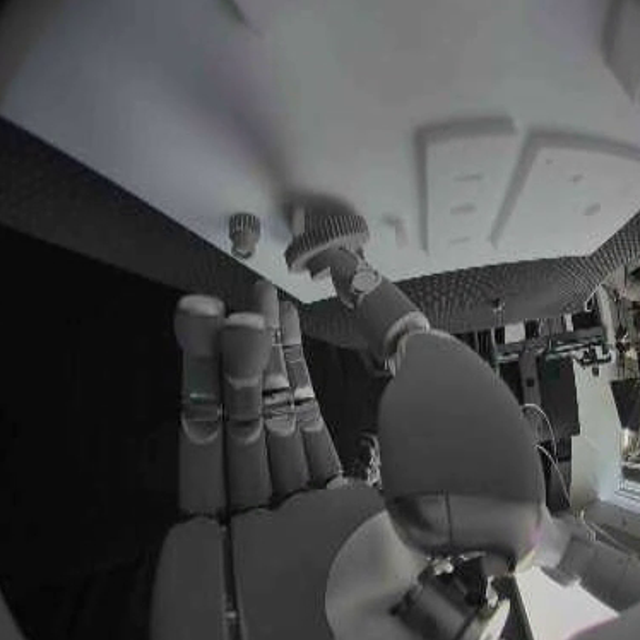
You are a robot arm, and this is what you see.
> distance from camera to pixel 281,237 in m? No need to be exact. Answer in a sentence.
Pixel 281,237 sits about 0.18 m away.
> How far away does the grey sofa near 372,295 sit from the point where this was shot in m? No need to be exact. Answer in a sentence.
I can't tell, because I don't see any grey sofa.
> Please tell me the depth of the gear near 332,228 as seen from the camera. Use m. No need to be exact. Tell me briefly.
Roughly 0.14 m.
